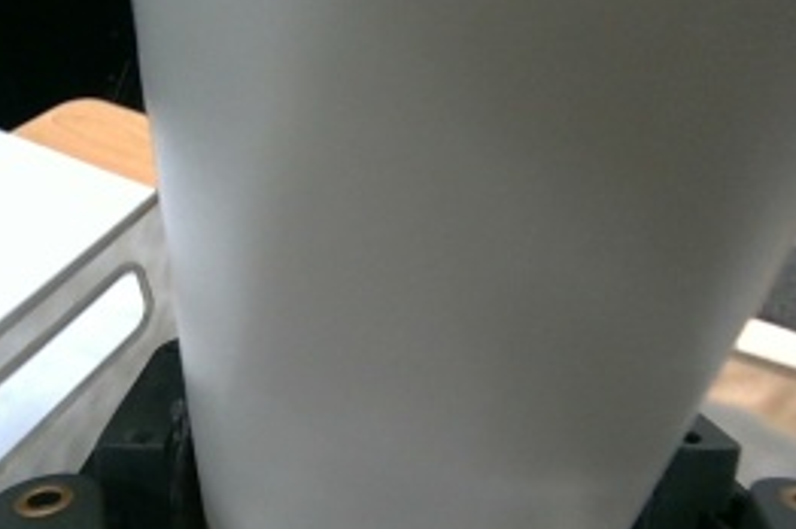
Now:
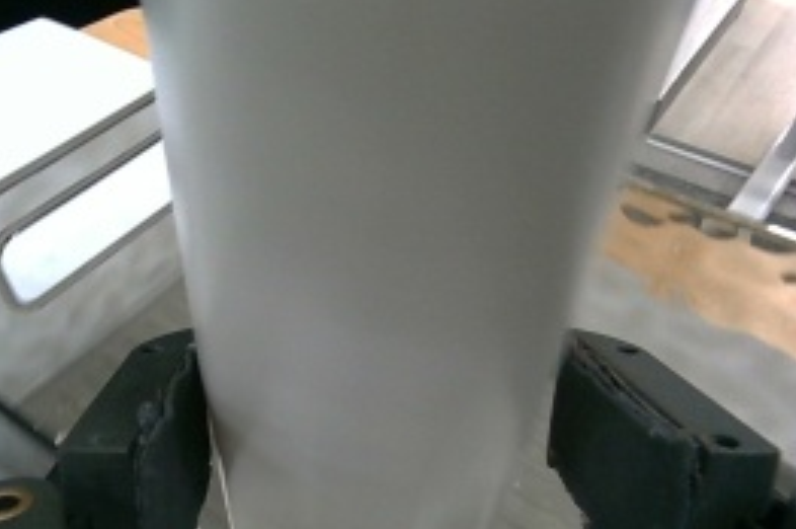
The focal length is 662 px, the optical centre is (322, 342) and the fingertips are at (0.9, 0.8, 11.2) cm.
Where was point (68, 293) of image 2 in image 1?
[29, 449]
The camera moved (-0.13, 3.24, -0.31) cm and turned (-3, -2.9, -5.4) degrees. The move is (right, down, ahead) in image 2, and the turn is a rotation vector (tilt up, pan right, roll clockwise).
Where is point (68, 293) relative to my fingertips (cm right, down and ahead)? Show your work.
Match in image 1: (29, 449)
Lens distortion: small
Without the rotation = (29, 449) rotated by (3, 2.9, 5.4) degrees = (63, 386)
Parallax in y = 386 - 293 = 93 px
Pixels from centre = 386 - 342 = 44 px
Depth = (focal length * move down - pixels from centre * move ahead) / parallax = (662 * 3.24 - 44 * (-0.31)) / 93 = (2144.88 - (-13.64)) / 93 = 2158.52 / 93 = 23.2 cm
Right of the camera = (x - centre x) * depth / focal length = (68 - 322) * 23.2 / 662 = -8.9 cm
Down from the camera = (y - centre y) * depth / focal length = (293 - 342) * 23.2 / 662 = -1.7 cm
Offset = (right, down, depth) - fingertips = (-8.9, -1.7, 23.2) - (0.9, 0.8, 11.2) = (-9.8, -2.5, 12.0) cm
Between the fingers? no
